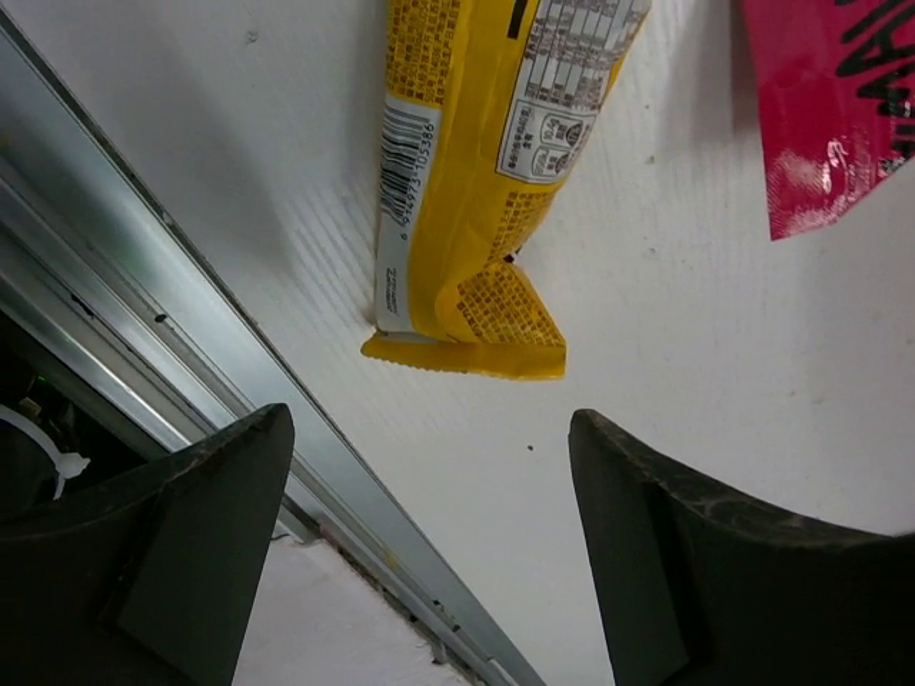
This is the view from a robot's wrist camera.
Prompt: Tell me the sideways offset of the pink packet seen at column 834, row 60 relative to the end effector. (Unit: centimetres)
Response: 10.4 cm to the right to line up with the pink packet seen at column 834, row 60.

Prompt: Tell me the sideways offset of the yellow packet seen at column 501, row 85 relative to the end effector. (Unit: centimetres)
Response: 1.7 cm to the right to line up with the yellow packet seen at column 501, row 85.

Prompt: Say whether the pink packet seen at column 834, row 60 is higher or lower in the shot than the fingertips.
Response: The pink packet seen at column 834, row 60 is higher in the shot.

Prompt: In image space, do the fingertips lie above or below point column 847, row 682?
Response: The fingertips appear above point column 847, row 682 in the image.

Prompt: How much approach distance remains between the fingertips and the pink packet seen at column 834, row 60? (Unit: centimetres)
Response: I'd say 6.6 cm.

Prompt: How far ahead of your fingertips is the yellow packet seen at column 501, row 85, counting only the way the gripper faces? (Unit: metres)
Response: 0.043 m from the fingertips.

